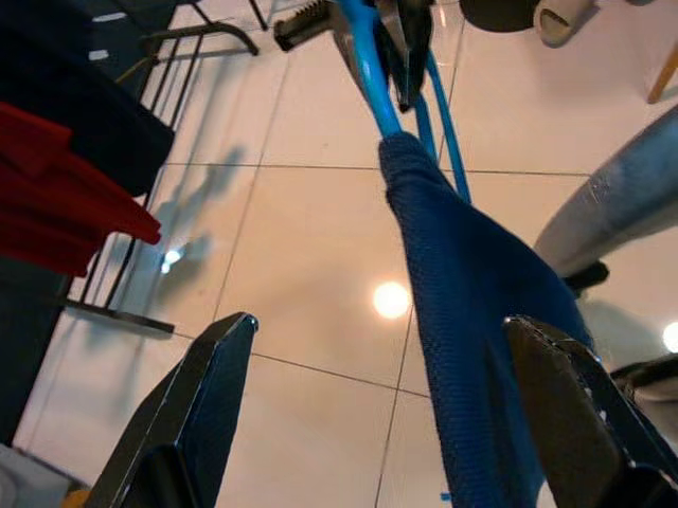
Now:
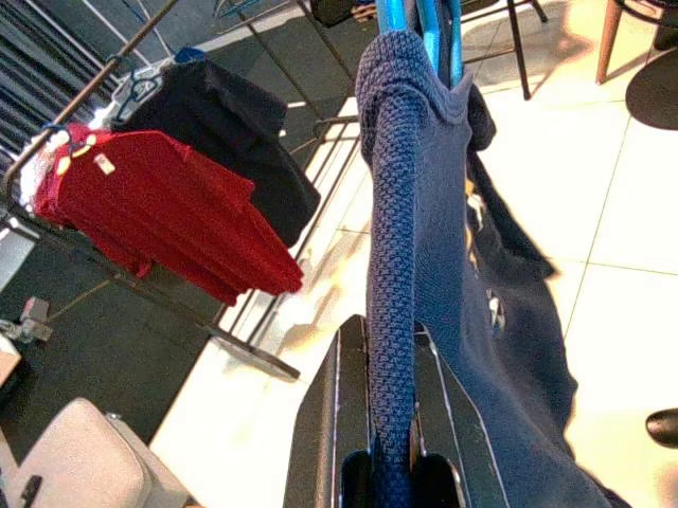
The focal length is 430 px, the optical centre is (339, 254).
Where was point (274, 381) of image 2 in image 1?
[147, 341]
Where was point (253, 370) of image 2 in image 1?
[121, 334]
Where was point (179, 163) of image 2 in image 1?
out of view
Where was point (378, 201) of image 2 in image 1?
moved
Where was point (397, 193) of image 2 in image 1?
moved
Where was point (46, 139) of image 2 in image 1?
out of view
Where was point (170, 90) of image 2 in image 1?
out of view
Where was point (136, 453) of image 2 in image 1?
out of view
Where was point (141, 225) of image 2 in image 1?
out of view
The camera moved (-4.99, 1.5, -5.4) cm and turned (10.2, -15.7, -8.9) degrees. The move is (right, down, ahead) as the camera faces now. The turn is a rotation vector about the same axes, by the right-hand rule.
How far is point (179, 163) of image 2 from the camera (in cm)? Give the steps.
In image 1: out of view, so can't triangulate
Estimated depth ≈ 99.7 cm
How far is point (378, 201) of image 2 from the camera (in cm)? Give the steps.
In image 1: it moved, so can't triangulate
Estimated depth ≈ 7.9 cm
